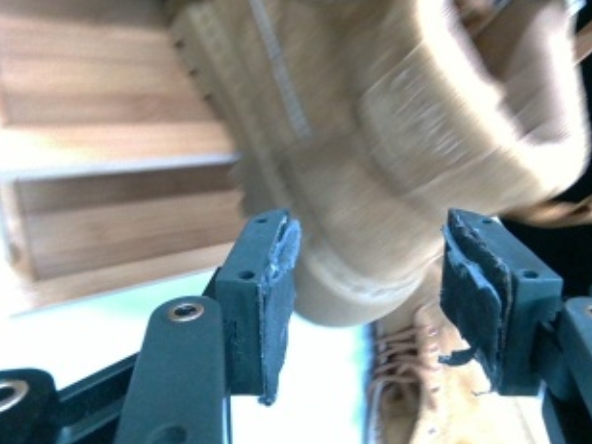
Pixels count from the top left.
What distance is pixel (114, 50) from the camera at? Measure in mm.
roughly 224 millimetres
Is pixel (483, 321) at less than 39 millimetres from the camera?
no
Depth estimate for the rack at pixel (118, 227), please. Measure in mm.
roughly 374 millimetres
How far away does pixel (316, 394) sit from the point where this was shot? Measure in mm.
roughly 381 millimetres
